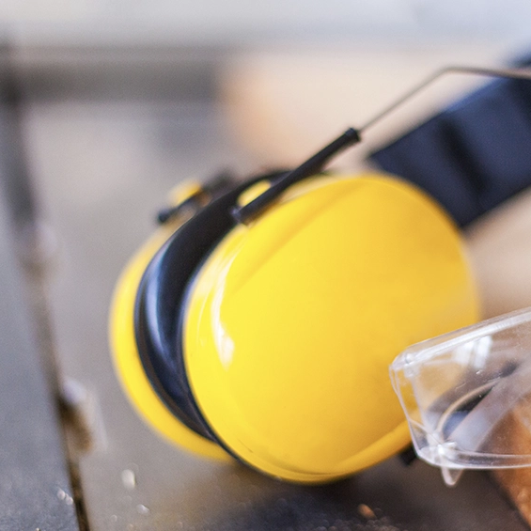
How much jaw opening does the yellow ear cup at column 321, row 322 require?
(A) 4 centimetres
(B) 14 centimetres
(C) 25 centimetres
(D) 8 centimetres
D

